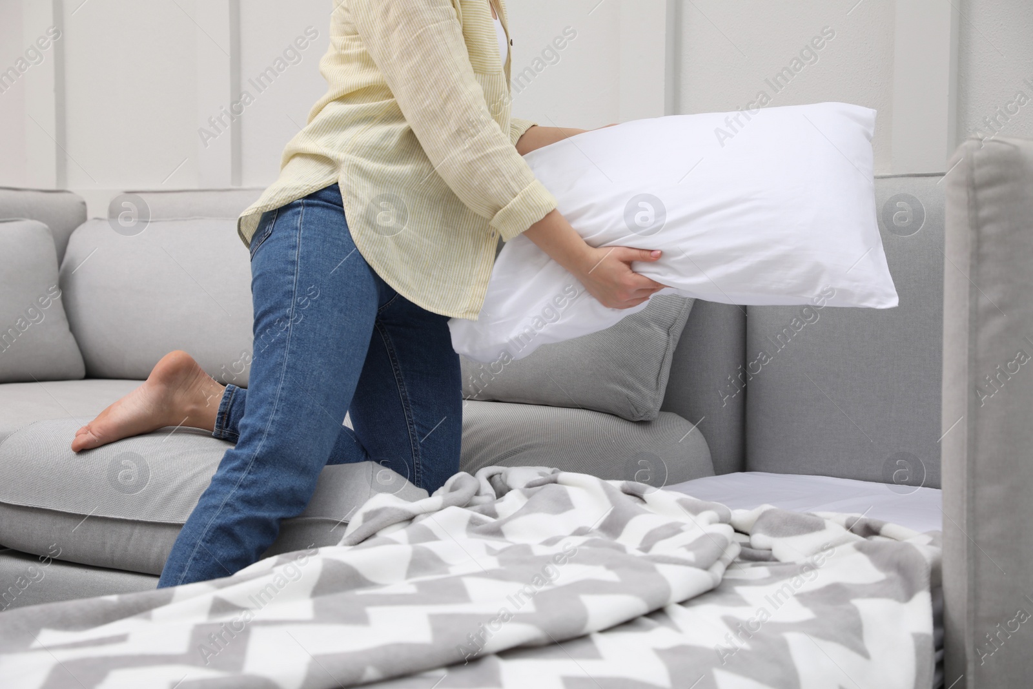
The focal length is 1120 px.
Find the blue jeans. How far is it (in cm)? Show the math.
Position in the image: (316, 389)
Edges: (235, 571), (372, 270)
Size in the image = √((372 - 235)² + (571 - 270)²) = 331 px
Real size ≈ 46.7 cm
Distance from the camera = focal length × real size / size in the image = 1120 × 46.7 / 331 = 158.0 cm
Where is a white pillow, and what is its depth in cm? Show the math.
Position in the image: (700, 220)
Edges: (449, 322), (871, 177)
Size in the image = √((871 - 449)² + (322 - 177)²) = 446 px
Real size ≈ 64.8 cm
Distance from the camera = focal length × real size / size in the image = 1120 × 64.8 / 446 = 162.7 cm
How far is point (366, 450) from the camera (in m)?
1.892
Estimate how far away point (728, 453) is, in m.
2.270
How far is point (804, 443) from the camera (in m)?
2.157
